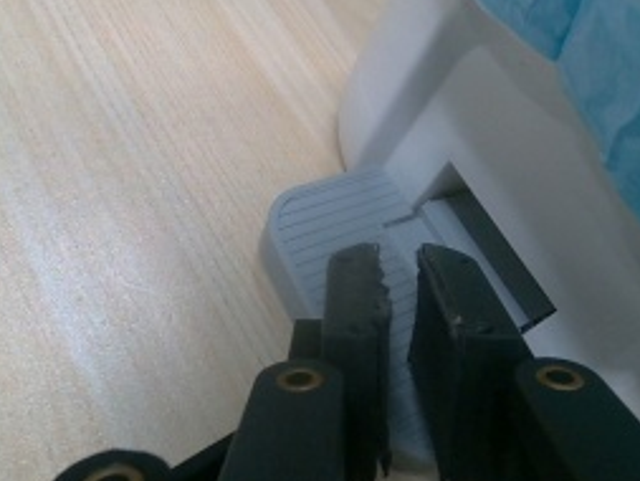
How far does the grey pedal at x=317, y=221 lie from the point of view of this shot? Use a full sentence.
From the lens, the grey pedal at x=317, y=221 is about 4.2 inches away.

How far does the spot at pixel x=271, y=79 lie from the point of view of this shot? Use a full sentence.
From the lens, the spot at pixel x=271, y=79 is about 6.7 inches away.

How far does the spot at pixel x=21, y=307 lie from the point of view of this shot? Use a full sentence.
From the lens, the spot at pixel x=21, y=307 is about 4.1 inches away.

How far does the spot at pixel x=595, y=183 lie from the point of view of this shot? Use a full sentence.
From the lens, the spot at pixel x=595, y=183 is about 3.7 inches away.

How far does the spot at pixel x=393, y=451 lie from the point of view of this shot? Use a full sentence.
From the lens, the spot at pixel x=393, y=451 is about 3.5 inches away.

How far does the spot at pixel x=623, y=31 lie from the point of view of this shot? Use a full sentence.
From the lens, the spot at pixel x=623, y=31 is about 2.7 inches away.

